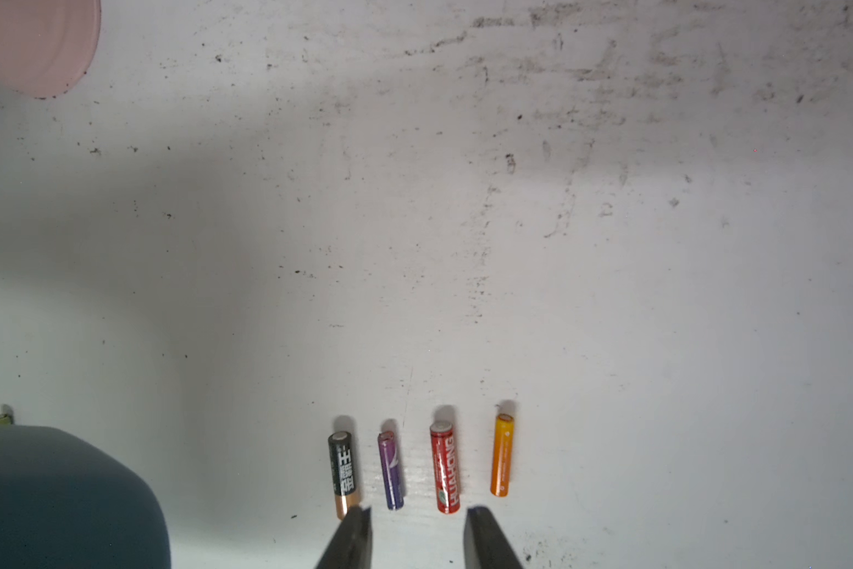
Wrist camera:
To get my fingers lined up with the orange battery at (x=504, y=423), which way and how far do I move sideways? [cm] Round it. Tell me briefly.

Estimate: 5 cm to the right.

how far in front of the tool tip is the orange battery at (x=504, y=423), along the approach
[cm] Round it. Tell me briefly.

The orange battery at (x=504, y=423): 10 cm.

Is the gripper lined up with the red battery at (x=442, y=438) to within 3 cm? (Y/N)

N.

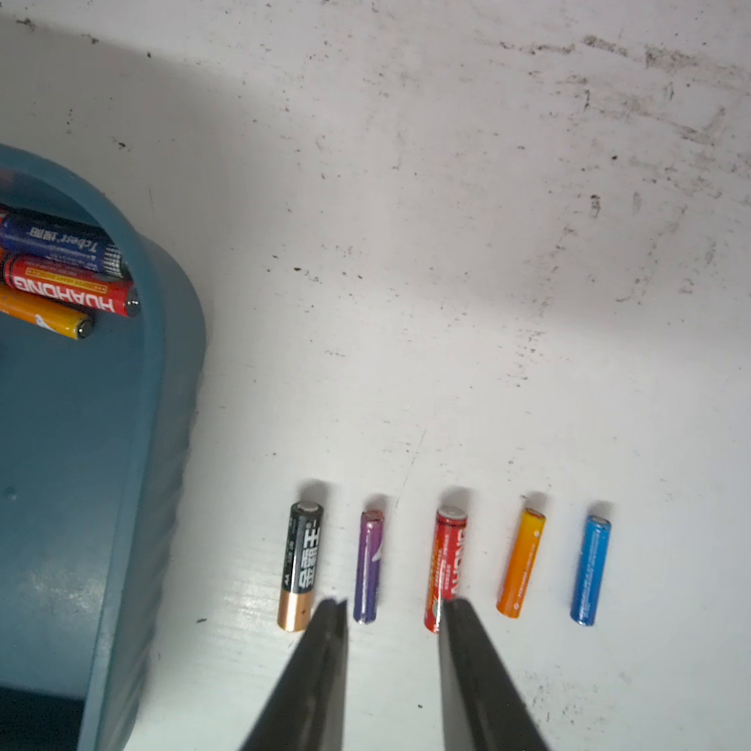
To get my fingers lined up with the blue battery at (x=596, y=526), which way and how far do I move sideways? [cm] Round it. Tell me briefly.

Estimate: 9 cm to the right.

how far in front of the tool tip is the red battery at (x=451, y=518), along the approach
[cm] Round it. Tell me briefly.

The red battery at (x=451, y=518): 8 cm.

Is the gripper lined up with the red battery at (x=451, y=518) to within 4 cm? (Y/N)

N.

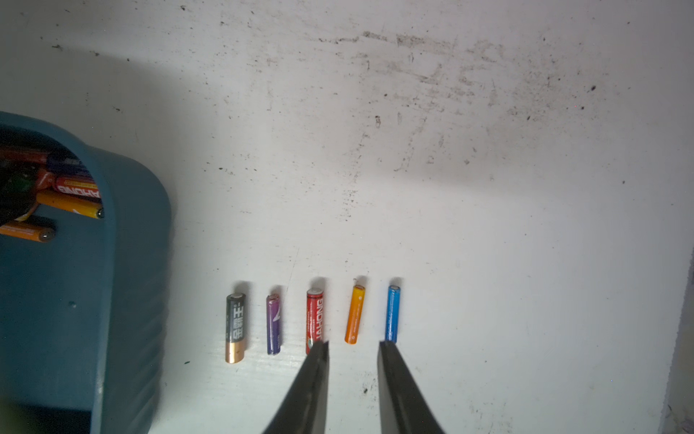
To get my fingers lined up with the blue battery at (x=394, y=290), which way and how far do I move sideways? [cm] Round it. Tell me briefly.

Estimate: 4 cm to the right.

how far in front of the tool tip is the orange battery at (x=358, y=293), along the approach
[cm] Round it. Tell me briefly.

The orange battery at (x=358, y=293): 9 cm.

Is the gripper lined up with the orange battery at (x=358, y=293) to within 3 cm? (Y/N)

N.

